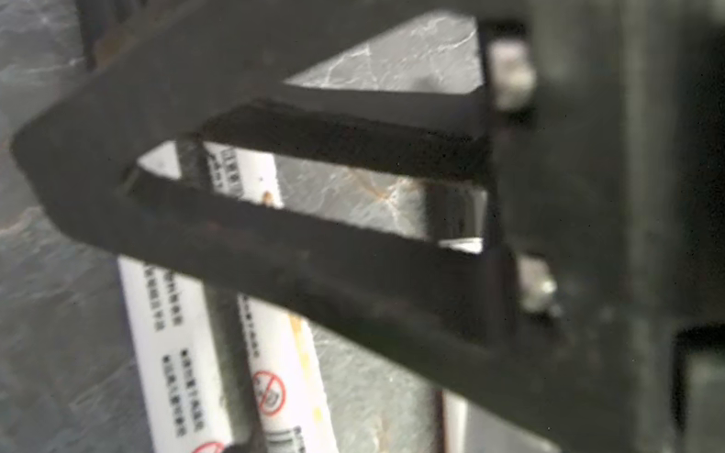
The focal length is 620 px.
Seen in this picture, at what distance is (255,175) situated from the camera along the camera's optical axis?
0.131m

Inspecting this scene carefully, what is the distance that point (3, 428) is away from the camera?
117 mm

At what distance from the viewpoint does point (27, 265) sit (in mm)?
119

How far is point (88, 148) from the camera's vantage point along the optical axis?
0.075m

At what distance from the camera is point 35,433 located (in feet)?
0.394

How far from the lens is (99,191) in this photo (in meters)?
0.079

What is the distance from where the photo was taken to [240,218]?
0.078 m

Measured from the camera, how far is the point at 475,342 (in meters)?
0.068

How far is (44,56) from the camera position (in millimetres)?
121

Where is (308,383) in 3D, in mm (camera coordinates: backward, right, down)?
(-136, -11, 29)

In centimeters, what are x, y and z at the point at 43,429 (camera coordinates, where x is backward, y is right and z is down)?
(-12.1, -5.6, 3.3)

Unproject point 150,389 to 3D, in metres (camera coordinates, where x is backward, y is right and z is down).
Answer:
(-0.122, -0.038, 0.027)
